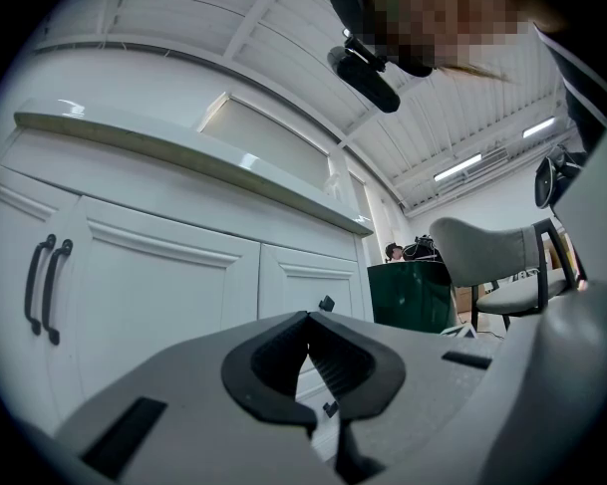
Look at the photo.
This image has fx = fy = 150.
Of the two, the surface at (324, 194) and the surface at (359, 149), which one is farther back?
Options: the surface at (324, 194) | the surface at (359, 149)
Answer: the surface at (359, 149)
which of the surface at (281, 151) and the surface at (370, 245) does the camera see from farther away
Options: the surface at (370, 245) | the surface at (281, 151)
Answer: the surface at (370, 245)
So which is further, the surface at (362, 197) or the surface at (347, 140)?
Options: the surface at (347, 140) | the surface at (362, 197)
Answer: the surface at (362, 197)
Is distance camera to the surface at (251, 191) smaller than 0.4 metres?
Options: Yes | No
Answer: Yes
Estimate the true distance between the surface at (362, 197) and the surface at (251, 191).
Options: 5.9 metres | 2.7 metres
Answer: 2.7 metres
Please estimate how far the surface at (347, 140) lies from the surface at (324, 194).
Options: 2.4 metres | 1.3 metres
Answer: 2.4 metres
